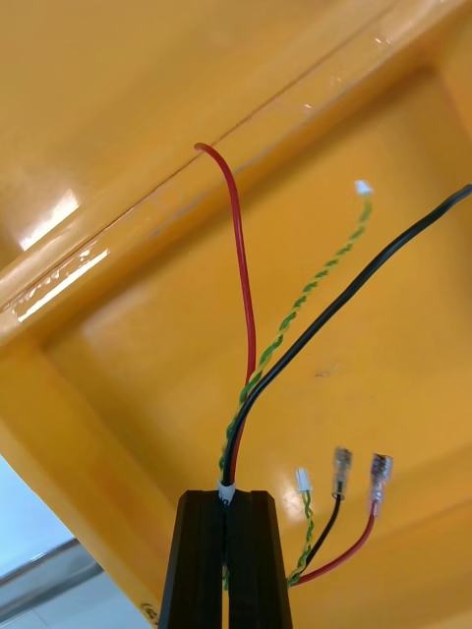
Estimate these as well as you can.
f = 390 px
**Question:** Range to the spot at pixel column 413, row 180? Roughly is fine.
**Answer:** 22 centimetres.

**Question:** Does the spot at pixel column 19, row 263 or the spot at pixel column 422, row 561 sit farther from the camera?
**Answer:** The spot at pixel column 422, row 561.

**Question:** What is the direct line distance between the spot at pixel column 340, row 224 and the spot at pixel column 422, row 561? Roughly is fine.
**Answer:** 24 centimetres.

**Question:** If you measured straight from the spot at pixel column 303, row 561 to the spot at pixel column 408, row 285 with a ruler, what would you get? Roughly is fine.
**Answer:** 22 centimetres.

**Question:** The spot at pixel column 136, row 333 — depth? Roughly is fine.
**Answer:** 27 centimetres.

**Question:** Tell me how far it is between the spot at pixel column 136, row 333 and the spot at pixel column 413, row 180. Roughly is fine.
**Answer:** 20 centimetres.

